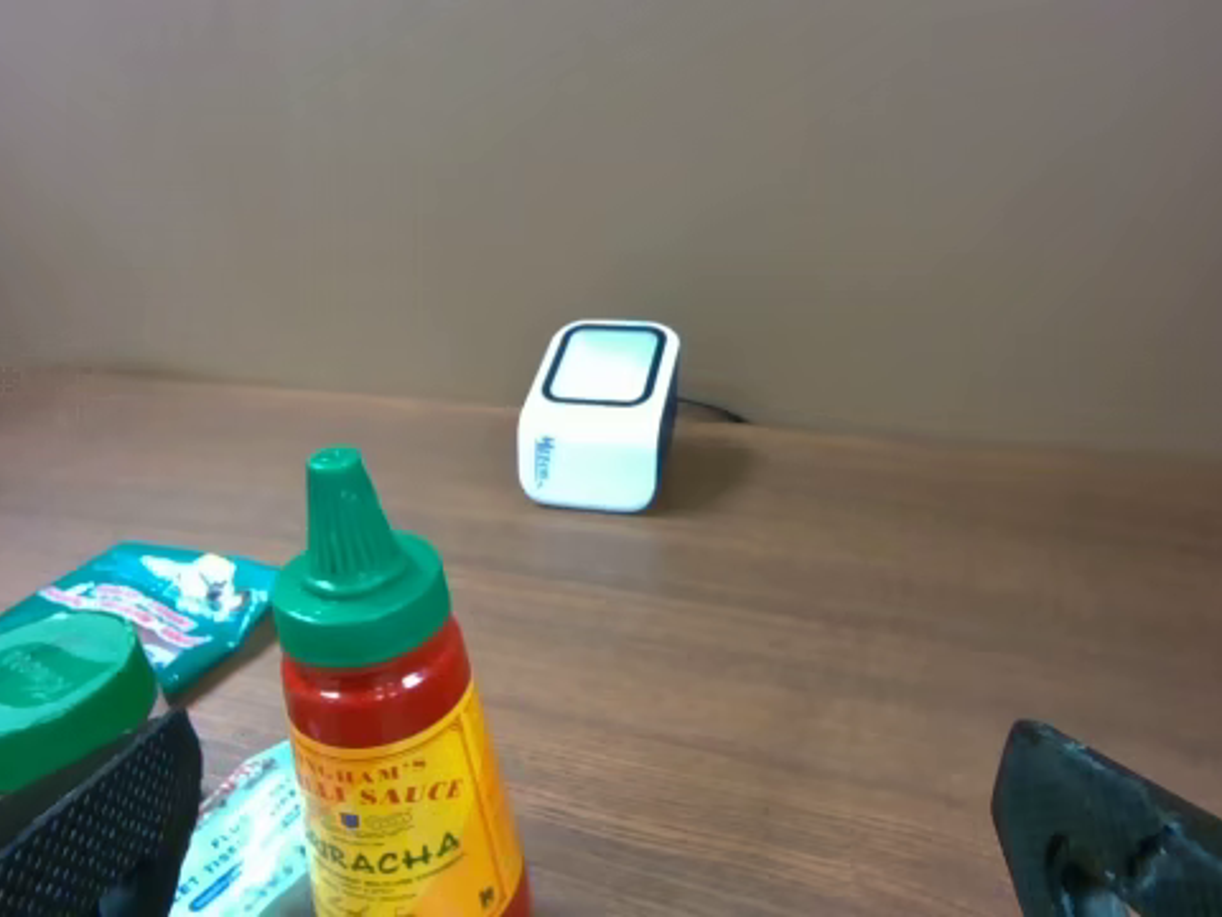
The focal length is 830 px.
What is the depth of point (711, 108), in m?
0.555
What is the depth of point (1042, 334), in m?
0.558
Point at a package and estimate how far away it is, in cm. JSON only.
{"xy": [245, 852], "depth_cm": 26.1}
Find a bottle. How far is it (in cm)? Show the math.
Location: (411, 824)
Edges: (285, 703), (469, 676)
Size in the image = √((469 - 285)² + (703 - 676)²) = 186 px
Actual size ≈ 4.3 cm
Distance from the camera = focal length · actual size / size in the image = 830 · 4.3 / 186 = 19.2 cm
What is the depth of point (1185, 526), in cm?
48.6
